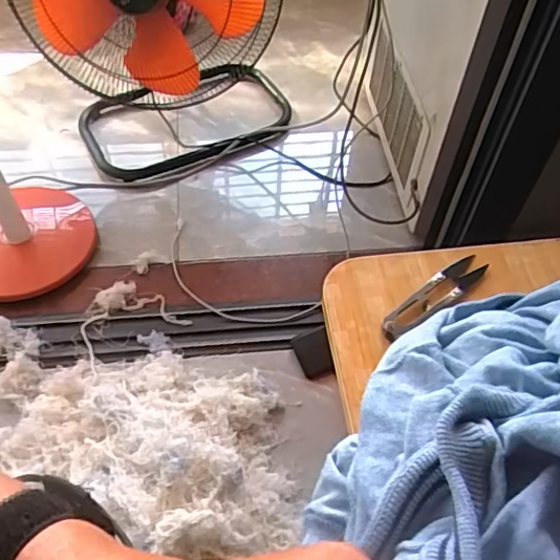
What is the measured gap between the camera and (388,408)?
0.325m

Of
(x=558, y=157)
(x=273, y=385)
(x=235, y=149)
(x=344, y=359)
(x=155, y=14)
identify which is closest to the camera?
(x=344, y=359)

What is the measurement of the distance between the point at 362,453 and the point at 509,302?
0.496ft

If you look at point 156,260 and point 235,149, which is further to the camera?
point 235,149

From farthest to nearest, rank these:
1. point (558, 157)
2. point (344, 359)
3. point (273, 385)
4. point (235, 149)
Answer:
point (235, 149), point (273, 385), point (558, 157), point (344, 359)

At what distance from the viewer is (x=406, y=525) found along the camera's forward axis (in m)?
0.247

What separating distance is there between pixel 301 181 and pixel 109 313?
0.524 metres

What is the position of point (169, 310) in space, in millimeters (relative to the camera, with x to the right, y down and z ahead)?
(-187, 52, 989)

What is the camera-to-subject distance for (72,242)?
1.221 metres

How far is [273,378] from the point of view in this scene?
920 millimetres

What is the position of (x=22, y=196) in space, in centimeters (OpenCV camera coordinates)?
(-50.6, -16.4, 115.2)

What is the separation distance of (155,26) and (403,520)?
102.0cm

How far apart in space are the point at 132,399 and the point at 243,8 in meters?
0.646

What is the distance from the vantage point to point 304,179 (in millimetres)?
1259

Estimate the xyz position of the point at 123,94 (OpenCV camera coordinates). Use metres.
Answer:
(-0.326, -0.385, 1.219)

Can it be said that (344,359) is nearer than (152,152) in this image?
Yes

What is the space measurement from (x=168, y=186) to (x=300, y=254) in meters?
0.320

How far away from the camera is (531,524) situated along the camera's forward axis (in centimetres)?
22.6

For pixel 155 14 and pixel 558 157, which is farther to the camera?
pixel 155 14

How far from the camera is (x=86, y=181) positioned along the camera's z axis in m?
1.162

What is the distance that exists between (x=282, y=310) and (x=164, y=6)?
1.835ft

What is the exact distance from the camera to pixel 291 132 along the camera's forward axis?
3.933ft

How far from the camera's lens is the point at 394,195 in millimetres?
1151
